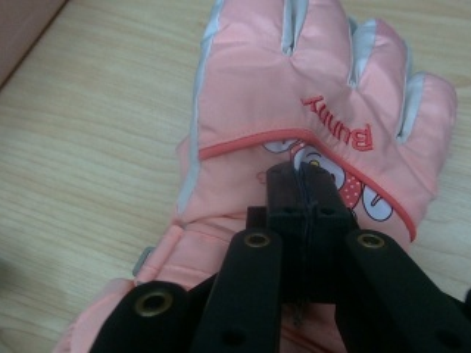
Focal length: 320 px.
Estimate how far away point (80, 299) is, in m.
0.170
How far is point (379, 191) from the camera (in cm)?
11.0
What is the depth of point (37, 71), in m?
0.232
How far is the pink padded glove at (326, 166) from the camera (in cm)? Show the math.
Real span ≈ 9.2 cm
Endpoints: (191, 129), (432, 196)
Apparent span = sqrt((432 - 191)^2 + (196 - 129)^2) = 250 px
Depth = focal length * real span / apparent span = 320 * 9.2 / 250 = 11.8 cm
